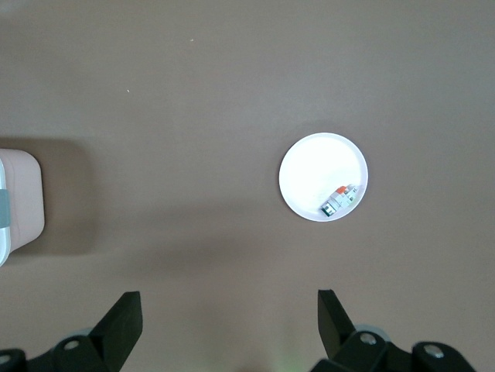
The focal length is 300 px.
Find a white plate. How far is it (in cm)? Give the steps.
Position in the image: (323, 162)
Endpoints: (323, 132), (323, 221)
Size in pixels = 221 - 132 = 89 px
Physical size ~ 18.4 cm
Depth = focal length * physical size / size in pixels = 300 * 18.4 / 89 = 62.0 cm
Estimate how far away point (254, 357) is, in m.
0.688
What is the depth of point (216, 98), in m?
0.619
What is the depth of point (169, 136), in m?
0.629
